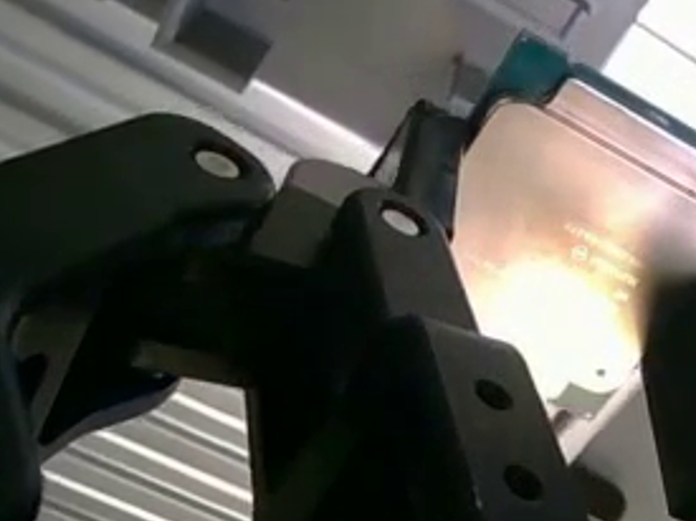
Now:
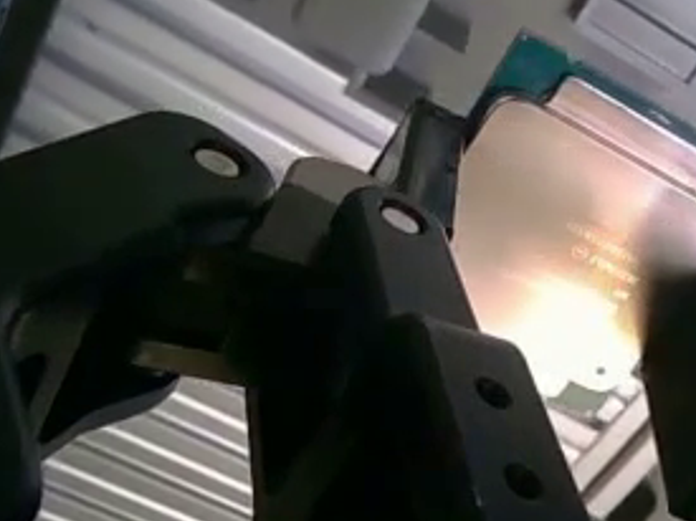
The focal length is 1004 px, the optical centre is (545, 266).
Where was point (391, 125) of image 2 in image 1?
[234, 90]
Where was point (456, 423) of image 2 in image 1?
on the gripper
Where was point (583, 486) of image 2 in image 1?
hidden
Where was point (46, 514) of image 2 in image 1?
out of view
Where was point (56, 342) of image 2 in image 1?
on the gripper
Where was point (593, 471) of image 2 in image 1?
hidden
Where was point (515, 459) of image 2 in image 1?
on the gripper
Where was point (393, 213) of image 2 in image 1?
on the gripper
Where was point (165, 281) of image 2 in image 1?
on the gripper
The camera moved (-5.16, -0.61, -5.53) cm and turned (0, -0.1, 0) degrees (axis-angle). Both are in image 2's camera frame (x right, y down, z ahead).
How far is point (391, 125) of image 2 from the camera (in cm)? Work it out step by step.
In image 1: (234, 90)
Lens distortion: small
Corrected for the turn = (234, 90) rotated by (0, 0.1, 0) degrees = (236, 90)
Shift in x = 236 - 391 = -155 px
Pixels from centre = 236 - 545 = -309 px
Depth = (focal length × move right - pixels from centre × move ahead) / shift = (1004 × (-5.16) - (-309) × (-5.53)) / (-155) = (-5180.64 - 1708.77) / (-155) = -6889.41 / (-155) = 44.4 cm
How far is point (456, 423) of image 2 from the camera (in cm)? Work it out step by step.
In image 1: it moves with the camera, so can't triangulate
Depth ≈ 8.0 cm
